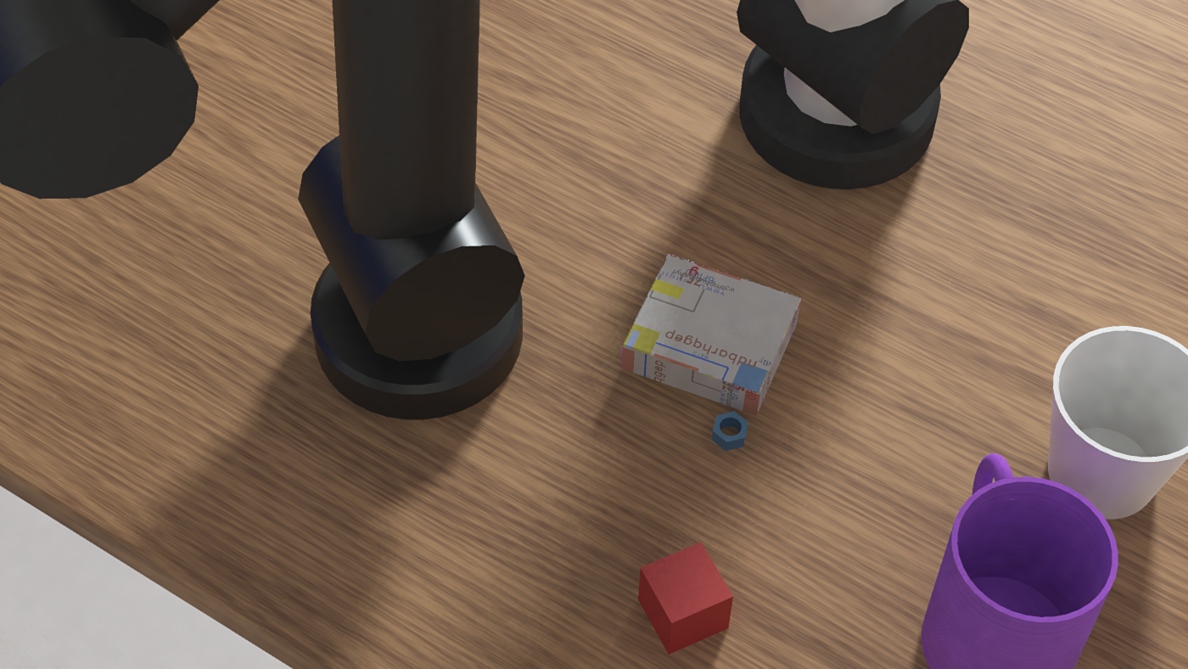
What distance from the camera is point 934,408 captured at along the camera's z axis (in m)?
1.25

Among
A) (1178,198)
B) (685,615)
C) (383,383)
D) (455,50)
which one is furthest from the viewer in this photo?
(1178,198)

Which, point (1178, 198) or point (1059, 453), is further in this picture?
point (1178, 198)

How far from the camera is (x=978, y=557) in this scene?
45.61 inches

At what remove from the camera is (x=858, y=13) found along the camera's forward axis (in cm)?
124.0

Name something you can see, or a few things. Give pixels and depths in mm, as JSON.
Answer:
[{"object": "box", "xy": [711, 334], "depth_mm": 1247}, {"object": "mug", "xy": [1022, 571], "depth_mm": 1169}]

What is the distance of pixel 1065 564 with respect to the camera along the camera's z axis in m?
1.14

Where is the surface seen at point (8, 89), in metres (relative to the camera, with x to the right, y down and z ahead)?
(-0.241, -0.101, 0.860)

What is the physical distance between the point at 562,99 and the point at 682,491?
309 millimetres

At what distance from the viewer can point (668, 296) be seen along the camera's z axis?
4.141ft

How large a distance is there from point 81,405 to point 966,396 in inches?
20.84

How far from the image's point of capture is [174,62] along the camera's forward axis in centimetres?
89.0

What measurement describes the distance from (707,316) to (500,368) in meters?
0.13

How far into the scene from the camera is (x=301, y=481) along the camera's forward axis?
1.21 metres

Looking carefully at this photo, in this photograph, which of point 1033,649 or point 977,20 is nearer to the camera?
point 1033,649

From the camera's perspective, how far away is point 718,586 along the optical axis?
113.6 centimetres

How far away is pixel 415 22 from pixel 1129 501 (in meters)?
0.49

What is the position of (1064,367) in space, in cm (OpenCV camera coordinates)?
(26.4, 1.8, 117.3)
